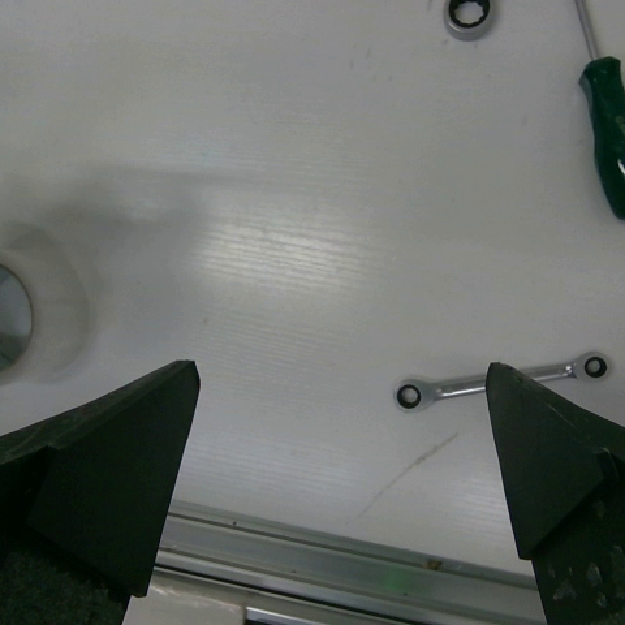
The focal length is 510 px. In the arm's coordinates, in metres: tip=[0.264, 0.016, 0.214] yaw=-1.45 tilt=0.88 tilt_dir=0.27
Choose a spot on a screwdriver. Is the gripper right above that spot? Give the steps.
Screwdriver: pixel (624, 156)
Going straight down, the gripper lands at: (405, 336)
Gap right in the image ≈ 0.130 m
Gap up in the image ≈ 0.107 m
Image right, in the arm's axes = (cos(yaw), sin(yaw)) = (cos(-1.45), sin(-1.45)) = (0.121, -0.993)
Image up, in the arm's axes = (-sin(yaw), cos(yaw)) = (0.993, 0.121)
Move = gap right × image right + gap up × image up = 0.130 × (0.121, -0.993) + 0.107 × (0.993, 0.121) = (0.122, -0.116) m
Target = tip + move = (0.264, 0.016) + (0.122, -0.116) = (0.386, -0.100) m
Length of the move = √(0.122² + (-0.116)²) = 0.168 m
Lined up (within 0.02 m)? 0.168 ≥ 0.02, so no
